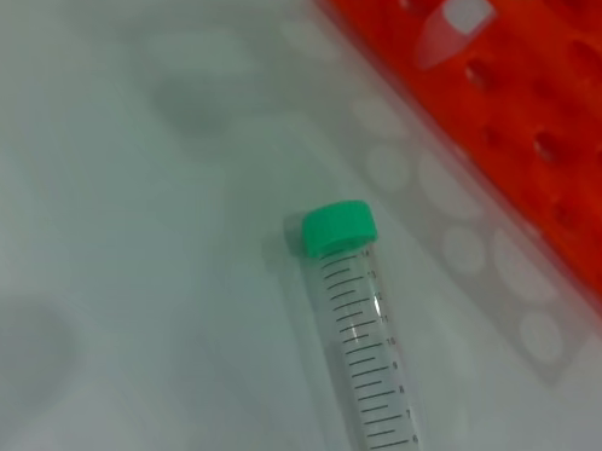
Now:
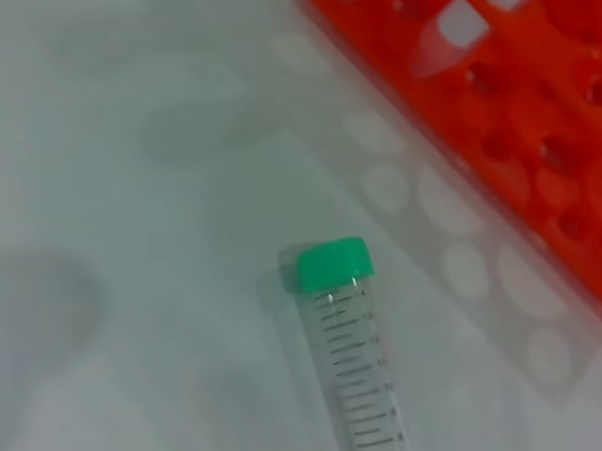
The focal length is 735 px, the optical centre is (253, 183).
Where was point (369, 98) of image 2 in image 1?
[373, 86]
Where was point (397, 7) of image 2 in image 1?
[402, 4]
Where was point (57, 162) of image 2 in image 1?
[75, 116]
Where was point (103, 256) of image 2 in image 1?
[115, 207]
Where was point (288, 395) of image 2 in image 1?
[289, 352]
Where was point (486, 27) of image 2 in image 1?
[490, 10]
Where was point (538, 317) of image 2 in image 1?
[531, 301]
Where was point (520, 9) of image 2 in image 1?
out of view
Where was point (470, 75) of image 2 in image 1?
[469, 72]
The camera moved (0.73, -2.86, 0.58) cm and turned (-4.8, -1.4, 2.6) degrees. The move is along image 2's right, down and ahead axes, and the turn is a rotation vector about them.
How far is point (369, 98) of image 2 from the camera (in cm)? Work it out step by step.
Match in image 1: (373, 86)
Lens distortion: small
Without the rotation = (373, 86) rotated by (4.8, 1.4, -2.6) degrees = (387, 16)
Parallax in y = 16 − 98 = -82 px
Pixels from centre = 16 − 183 = -167 px
Depth = (focal length × move down − pixels from centre × move ahead) ÷ parallax = (735 × (-2.86) − (-167) × 0.58) ÷ (-82) = (-2102.1 − (-96.86)) ÷ (-82) = -2005.24 ÷ (-82) = 24.5 cm
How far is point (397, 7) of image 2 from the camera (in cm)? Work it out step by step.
Match in image 1: (402, 4)
Lens distortion: small
Without the rotation = (402, 4) rotated by (4.8, 1.4, -2.6) degrees = (415, -71)
Parallax in y = -71 − 7 = -78 px
Pixels from centre = -71 − 183 = -254 px
Depth = (focal length × move down − pixels from centre × move ahead) ÷ parallax = (735 × (-2.86) − (-254) × 0.58) ÷ (-78) = (-2102.1 − (-147.32)) ÷ (-78) = -1954.78 ÷ (-78) = 25.1 cm
